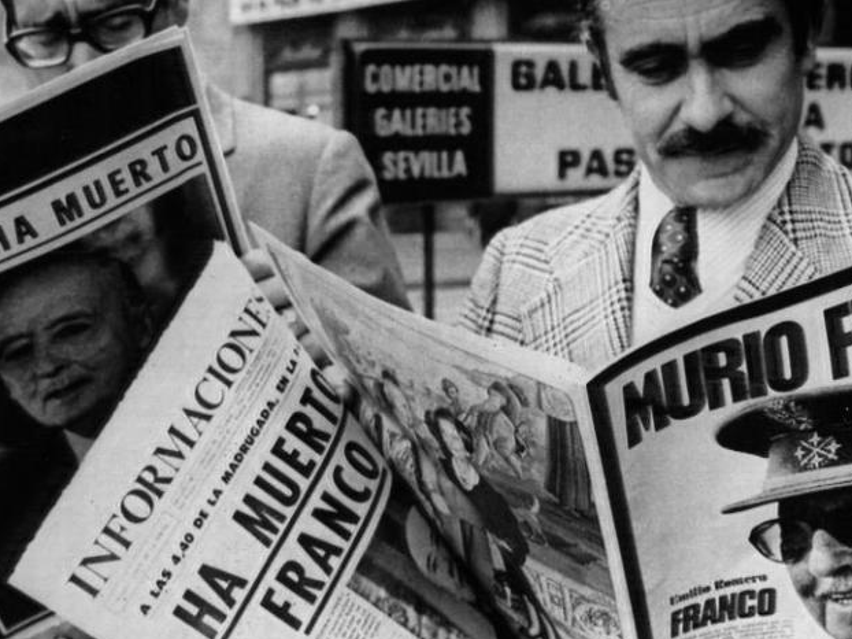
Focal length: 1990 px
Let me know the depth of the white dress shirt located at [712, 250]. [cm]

174 cm.

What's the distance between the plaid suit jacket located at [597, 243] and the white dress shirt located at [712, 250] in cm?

12 cm.

